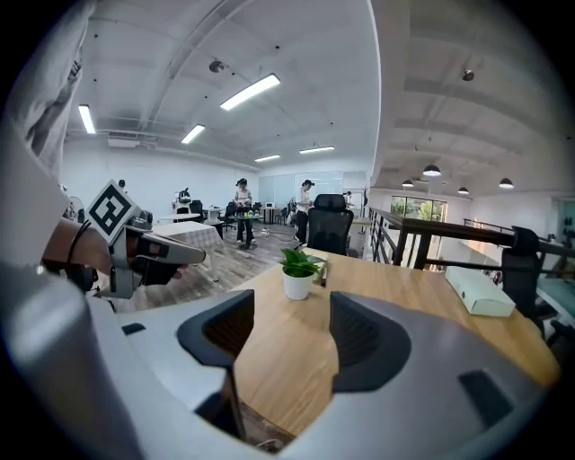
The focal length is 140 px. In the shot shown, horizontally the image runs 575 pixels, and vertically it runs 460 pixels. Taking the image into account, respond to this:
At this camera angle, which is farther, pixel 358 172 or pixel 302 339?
pixel 358 172

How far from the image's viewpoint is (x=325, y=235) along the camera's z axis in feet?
4.83

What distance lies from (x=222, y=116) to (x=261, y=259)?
4.25 meters

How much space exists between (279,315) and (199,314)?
1.172ft

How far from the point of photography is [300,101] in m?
2.75

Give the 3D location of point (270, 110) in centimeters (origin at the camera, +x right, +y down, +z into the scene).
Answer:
(-60.3, -330.7, 308.1)

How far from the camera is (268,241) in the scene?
11.844 ft

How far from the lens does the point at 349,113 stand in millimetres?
3004

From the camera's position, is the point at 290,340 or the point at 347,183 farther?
the point at 347,183

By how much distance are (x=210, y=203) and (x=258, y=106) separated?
4.03 meters

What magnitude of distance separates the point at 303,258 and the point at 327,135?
212.97 inches

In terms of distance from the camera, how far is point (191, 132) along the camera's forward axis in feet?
8.15

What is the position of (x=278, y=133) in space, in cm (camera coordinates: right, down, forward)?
(-52.9, -350.6, 443.7)

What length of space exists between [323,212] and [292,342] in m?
1.34

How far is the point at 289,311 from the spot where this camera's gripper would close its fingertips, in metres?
0.32

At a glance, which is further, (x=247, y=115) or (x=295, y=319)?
(x=247, y=115)

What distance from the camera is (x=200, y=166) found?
176.42 inches

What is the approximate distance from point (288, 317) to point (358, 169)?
5.52 metres

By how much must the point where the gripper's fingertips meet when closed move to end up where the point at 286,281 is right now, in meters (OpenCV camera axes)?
(-0.012, 0.117, 0.298)

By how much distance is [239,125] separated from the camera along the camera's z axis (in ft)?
12.21

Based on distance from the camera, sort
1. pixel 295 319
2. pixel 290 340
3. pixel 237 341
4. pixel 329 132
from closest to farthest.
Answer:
pixel 237 341, pixel 290 340, pixel 295 319, pixel 329 132

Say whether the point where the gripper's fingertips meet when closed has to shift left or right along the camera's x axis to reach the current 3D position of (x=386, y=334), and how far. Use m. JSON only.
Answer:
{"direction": "right", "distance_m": 0.050}

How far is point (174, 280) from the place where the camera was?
1486 mm

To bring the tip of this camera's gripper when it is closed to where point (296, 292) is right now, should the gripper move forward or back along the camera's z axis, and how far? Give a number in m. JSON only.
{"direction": "forward", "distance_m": 0.289}

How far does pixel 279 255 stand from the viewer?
2.70m

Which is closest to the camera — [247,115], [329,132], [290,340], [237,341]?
[237,341]

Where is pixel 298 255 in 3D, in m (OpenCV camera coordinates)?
(0.021, 0.092, 0.432)
